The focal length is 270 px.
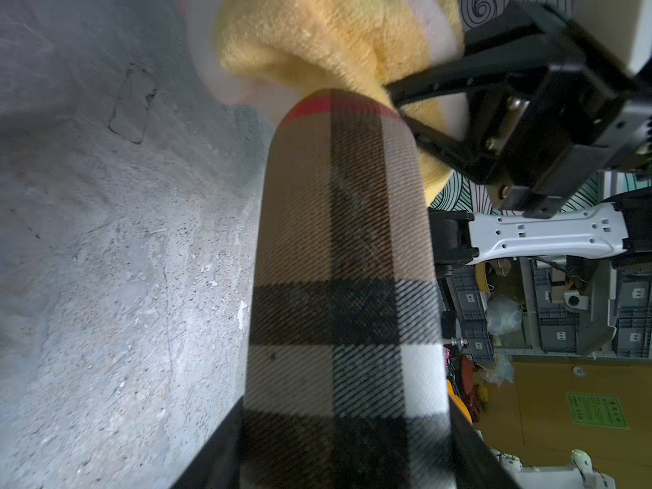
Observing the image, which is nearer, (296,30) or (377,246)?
(377,246)

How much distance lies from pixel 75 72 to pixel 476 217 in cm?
39.7

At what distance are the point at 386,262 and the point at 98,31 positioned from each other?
23.9 centimetres

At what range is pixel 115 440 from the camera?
0.528 ft

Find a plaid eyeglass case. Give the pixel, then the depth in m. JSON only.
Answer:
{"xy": [339, 254], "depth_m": 0.074}

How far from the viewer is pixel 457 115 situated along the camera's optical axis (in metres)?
0.140

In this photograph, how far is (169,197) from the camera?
20.6 centimetres

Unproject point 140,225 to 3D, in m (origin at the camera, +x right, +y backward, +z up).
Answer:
(-0.120, -0.188, 0.011)

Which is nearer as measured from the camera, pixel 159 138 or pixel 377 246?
pixel 377 246

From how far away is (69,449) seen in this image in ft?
0.481

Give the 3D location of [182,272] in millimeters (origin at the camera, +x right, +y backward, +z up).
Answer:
(-102, -205, -19)

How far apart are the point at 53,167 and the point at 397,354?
20.0 centimetres

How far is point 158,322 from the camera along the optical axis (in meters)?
0.188

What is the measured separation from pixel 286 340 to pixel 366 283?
0.025 m

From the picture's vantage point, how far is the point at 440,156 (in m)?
0.152

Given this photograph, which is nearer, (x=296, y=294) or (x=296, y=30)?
(x=296, y=294)

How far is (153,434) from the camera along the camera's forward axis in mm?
175

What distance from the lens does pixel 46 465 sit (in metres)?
0.140
